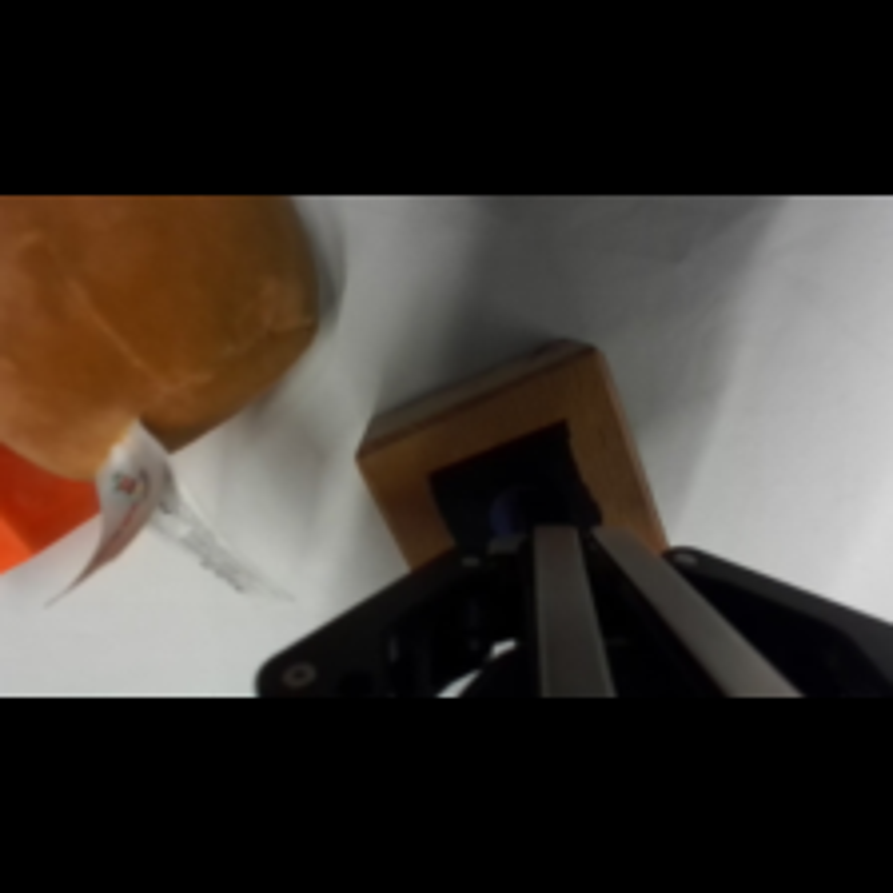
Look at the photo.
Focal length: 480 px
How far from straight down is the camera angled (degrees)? 16°
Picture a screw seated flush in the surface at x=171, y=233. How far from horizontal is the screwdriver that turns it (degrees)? 53°
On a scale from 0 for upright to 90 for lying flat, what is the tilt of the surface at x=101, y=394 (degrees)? 62°
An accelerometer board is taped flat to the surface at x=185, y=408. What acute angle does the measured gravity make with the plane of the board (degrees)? 32°
